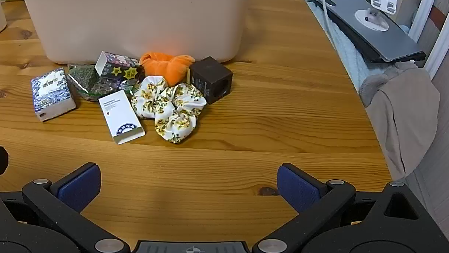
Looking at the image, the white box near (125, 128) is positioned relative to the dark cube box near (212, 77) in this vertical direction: down.
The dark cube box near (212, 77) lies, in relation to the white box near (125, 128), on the right side of it in the image.
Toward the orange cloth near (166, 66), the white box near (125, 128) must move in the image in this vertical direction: up.
